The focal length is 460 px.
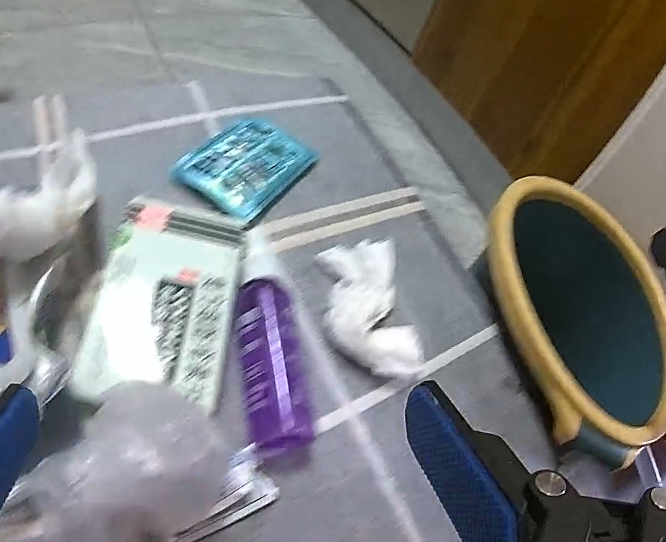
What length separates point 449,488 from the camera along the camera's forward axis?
0.296 feet

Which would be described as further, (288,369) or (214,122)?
(214,122)

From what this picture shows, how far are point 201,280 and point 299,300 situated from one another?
63 millimetres

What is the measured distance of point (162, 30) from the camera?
0.79 meters

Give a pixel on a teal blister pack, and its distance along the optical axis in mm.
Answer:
(242, 163), 312 mm

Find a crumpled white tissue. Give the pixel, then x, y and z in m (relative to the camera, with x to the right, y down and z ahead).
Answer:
(371,313), at (0.023, 0.025, 0.273)

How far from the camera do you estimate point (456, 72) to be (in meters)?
0.74

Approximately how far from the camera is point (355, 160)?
1.196 feet

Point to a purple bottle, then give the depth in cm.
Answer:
(274, 372), 21.6 cm

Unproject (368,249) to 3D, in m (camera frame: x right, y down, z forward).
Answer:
(0.024, -0.014, 0.305)

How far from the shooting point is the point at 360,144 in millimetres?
378

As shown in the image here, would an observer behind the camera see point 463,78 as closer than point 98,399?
No

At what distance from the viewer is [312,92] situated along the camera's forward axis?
400 millimetres

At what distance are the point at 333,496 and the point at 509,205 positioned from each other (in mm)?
257

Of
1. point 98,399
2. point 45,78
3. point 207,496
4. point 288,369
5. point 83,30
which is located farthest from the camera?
point 83,30

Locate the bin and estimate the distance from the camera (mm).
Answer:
(505, 254), 316 mm

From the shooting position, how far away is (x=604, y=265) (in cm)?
44.0

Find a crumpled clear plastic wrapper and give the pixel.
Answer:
[139, 470]

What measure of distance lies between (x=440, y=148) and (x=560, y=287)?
0.43m

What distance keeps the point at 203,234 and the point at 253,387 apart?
94 millimetres

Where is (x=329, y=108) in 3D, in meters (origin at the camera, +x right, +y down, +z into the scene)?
(0.001, -0.144, 0.394)

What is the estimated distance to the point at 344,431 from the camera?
0.24m

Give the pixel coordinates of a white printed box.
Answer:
(168, 329)
